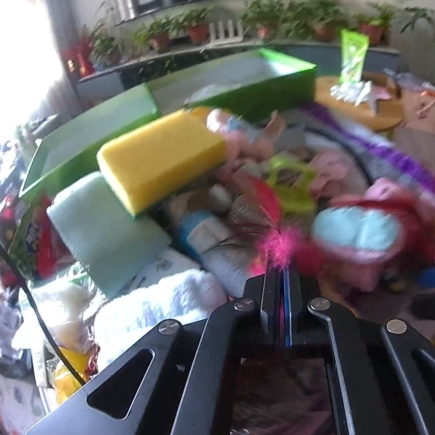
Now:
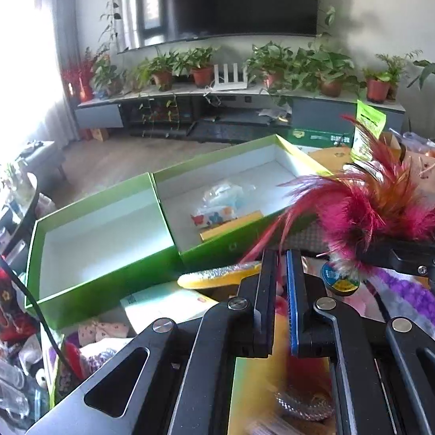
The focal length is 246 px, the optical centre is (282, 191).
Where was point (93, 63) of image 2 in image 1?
[91, 38]
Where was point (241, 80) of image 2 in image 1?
[236, 35]
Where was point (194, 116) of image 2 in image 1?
hidden
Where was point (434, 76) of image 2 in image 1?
[425, 20]
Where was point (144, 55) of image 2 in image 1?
[140, 23]
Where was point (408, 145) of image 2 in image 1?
[404, 85]
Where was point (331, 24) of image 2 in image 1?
out of view
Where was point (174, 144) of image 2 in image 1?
hidden
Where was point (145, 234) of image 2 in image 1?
hidden
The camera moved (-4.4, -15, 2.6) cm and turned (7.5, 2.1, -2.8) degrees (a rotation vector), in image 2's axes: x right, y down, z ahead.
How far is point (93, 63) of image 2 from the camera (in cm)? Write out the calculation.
Match in image 1: (91, 38)
Lens distortion: too large to triangulate
Depth ≈ 145.3 cm
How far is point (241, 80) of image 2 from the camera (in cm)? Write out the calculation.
Match in image 1: (236, 35)
Lens distortion: too large to triangulate
Depth ≈ 152.1 cm
